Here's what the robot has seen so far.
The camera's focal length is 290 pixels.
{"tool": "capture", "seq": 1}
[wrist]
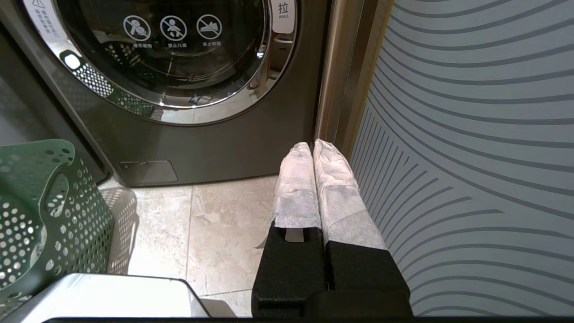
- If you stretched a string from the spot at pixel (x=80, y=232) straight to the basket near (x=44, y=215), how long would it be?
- Somewhere around 0.139 metres.
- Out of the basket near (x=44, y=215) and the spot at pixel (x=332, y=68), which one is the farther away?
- That's the basket near (x=44, y=215).
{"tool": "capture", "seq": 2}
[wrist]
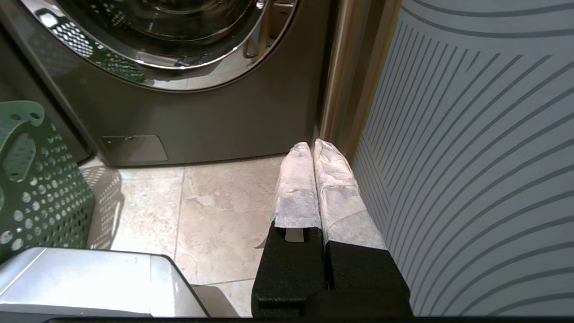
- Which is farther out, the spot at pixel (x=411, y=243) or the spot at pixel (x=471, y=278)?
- I think the spot at pixel (x=411, y=243).
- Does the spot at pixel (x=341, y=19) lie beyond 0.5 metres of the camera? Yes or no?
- no
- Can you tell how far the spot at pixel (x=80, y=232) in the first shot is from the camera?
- 0.700 metres from the camera.
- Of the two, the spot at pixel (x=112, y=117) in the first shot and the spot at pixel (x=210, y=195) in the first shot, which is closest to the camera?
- The spot at pixel (x=112, y=117) in the first shot is the nearer one.
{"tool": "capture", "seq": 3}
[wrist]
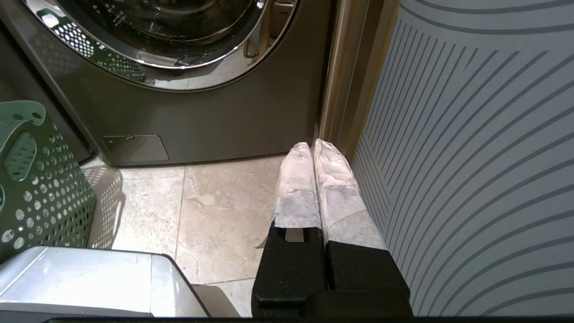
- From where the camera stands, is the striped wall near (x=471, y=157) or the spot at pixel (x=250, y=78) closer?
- The striped wall near (x=471, y=157) is closer.
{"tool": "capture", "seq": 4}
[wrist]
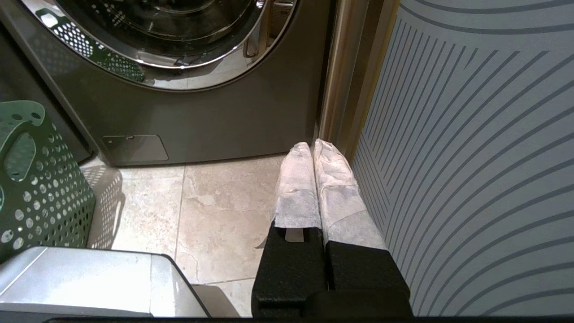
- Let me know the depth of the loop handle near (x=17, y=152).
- I'd say 0.530 metres.
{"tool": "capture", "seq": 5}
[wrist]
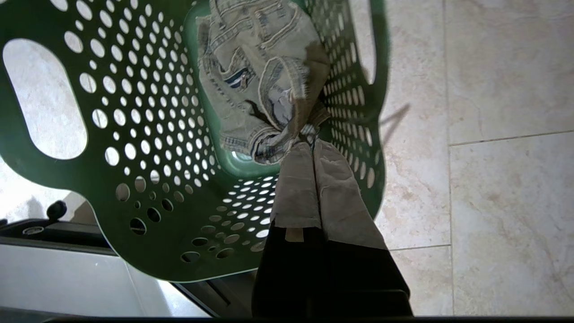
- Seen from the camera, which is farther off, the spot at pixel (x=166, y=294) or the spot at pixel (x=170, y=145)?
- The spot at pixel (x=170, y=145) is the more distant one.
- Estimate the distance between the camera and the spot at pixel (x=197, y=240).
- The spot at pixel (x=197, y=240) sits about 0.372 metres away.
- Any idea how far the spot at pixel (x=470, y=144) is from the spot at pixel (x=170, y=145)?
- Roughly 0.544 metres.
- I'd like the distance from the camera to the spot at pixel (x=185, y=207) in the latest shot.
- 0.421 metres or so.
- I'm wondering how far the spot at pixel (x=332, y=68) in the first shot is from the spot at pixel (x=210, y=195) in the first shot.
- About 0.827 metres apart.
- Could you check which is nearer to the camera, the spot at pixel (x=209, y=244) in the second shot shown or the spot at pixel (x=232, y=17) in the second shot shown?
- the spot at pixel (x=232, y=17) in the second shot shown
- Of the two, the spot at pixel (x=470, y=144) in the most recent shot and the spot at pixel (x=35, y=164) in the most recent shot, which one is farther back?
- The spot at pixel (x=470, y=144) in the most recent shot is further away.
